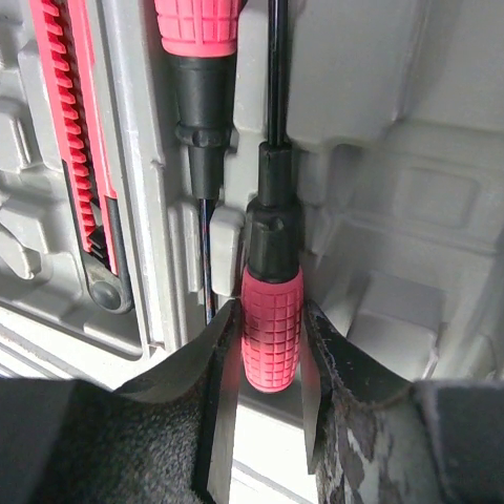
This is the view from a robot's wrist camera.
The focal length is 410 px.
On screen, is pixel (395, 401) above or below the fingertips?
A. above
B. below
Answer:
B
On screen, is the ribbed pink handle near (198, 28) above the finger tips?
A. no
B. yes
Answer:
B
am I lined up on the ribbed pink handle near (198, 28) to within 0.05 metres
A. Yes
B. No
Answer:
B
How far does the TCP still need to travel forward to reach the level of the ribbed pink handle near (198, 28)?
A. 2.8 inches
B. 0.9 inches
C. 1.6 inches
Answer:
B
